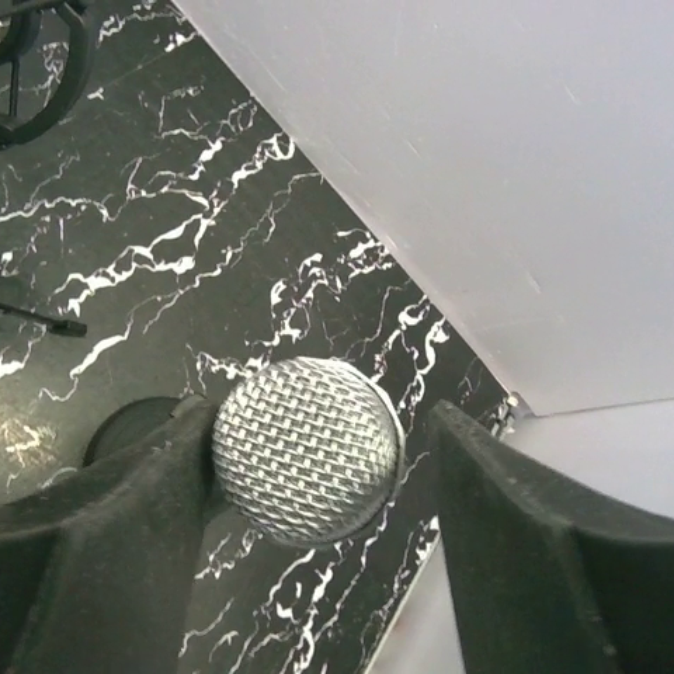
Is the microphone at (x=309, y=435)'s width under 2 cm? no
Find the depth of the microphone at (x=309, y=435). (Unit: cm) 13.1 cm
